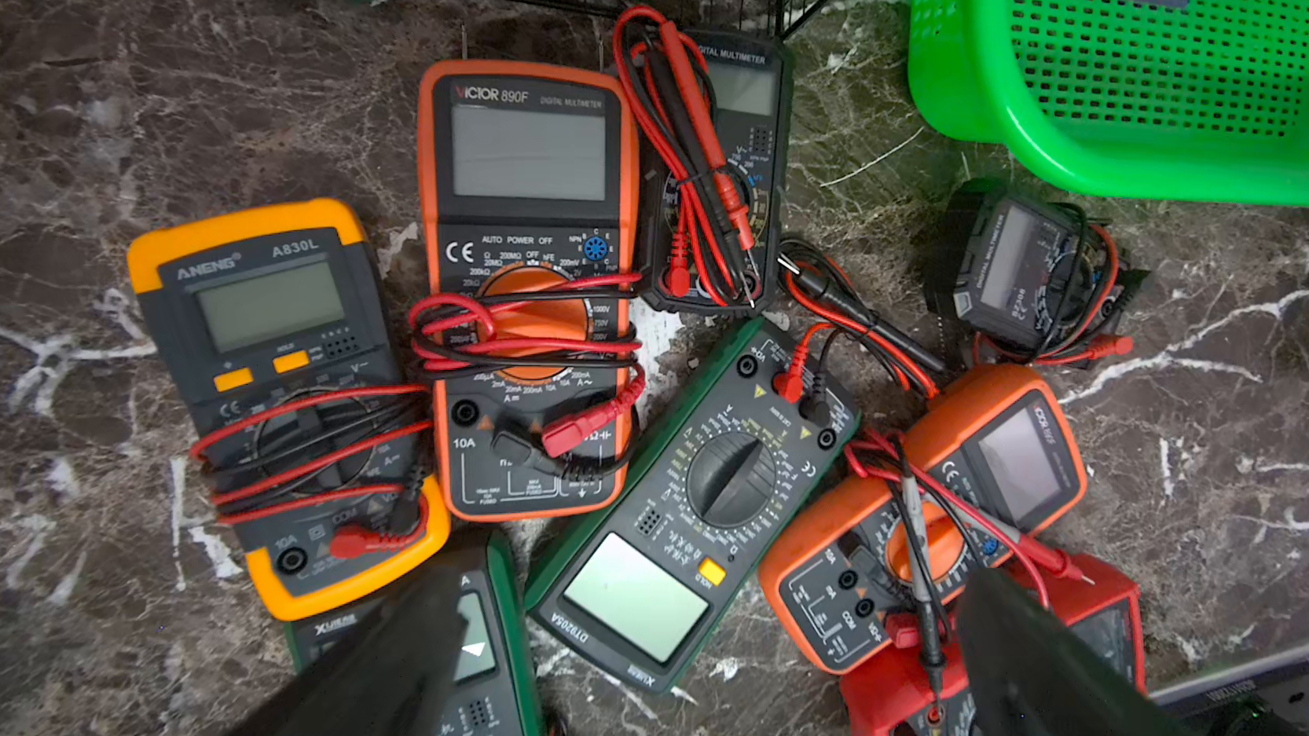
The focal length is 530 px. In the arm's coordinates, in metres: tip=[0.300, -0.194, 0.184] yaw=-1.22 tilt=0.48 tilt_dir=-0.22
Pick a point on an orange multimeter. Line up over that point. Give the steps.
Orange multimeter: pixel (524, 129)
Where the gripper would land: (625, 409)
Offset right in the picture ≈ -0.037 m
Offset up in the picture ≈ 0.103 m
Picture right, in the arm's axes = (cos(yaw), sin(yaw)) = (cos(-1.22), sin(-1.22)) = (0.344, -0.939)
Picture up, in the arm's axes = (-sin(yaw), cos(yaw)) = (0.939, 0.344)
Move = offset right · picture right + offset up · picture up = -0.037 · (0.344, -0.939) + 0.103 · (0.939, 0.344) = (0.084, 0.070) m
New position = tip + move = (0.300, -0.194) + (0.084, 0.070) = (0.384, -0.124) m
Length of the move = √(0.084² + 0.070²) = 0.109 m
Lined up before moving (within 0.02 m)? 0.109 ≥ 0.02, so no
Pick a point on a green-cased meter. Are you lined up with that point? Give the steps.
Green-cased meter: pixel (634, 584)
Where the gripper would land: (625, 409)
Offset right in the picture ≈ 0.006 m
Offset up in the picture ≈ -0.084 m
Picture right, in the arm's axes = (cos(yaw), sin(yaw)) = (cos(-1.22), sin(-1.22)) = (0.344, -0.939)
Picture up, in the arm's axes = (-sin(yaw), cos(yaw)) = (0.939, 0.344)
Move = offset right · picture right + offset up · picture up = 0.006 · (0.344, -0.939) + (-0.084) · (0.939, 0.344) = (-0.077, -0.035) m
New position = tip + move = (0.300, -0.194) + (-0.077, -0.035) = (0.223, -0.229) m
Length of the move = √((-0.077)² + (-0.035)²) = 0.085 m
Lined up (within 0.02 m)? 0.085 ≥ 0.02, so no
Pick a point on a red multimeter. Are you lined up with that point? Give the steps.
Red multimeter: pixel (901, 734)
Where the gripper would land: (625, 409)
Offset right in the picture ≈ 0.128 m
Offset up in the picture ≈ -0.156 m
Picture right, in the arm's axes = (cos(yaw), sin(yaw)) = (cos(-1.22), sin(-1.22)) = (0.344, -0.939)
Picture up, in the arm's axes = (-sin(yaw), cos(yaw)) = (0.939, 0.344)
Move = offset right · picture right + offset up · picture up = 0.128 · (0.344, -0.939) + (-0.156) · (0.939, 0.344) = (-0.102, -0.174) m
New position = tip + move = (0.300, -0.194) + (-0.102, -0.174) = (0.198, -0.368) m
Length of the move = √((-0.102)² + (-0.174)²) = 0.202 m
Lined up (within 0.02 m)? 0.202 ≥ 0.02, so no
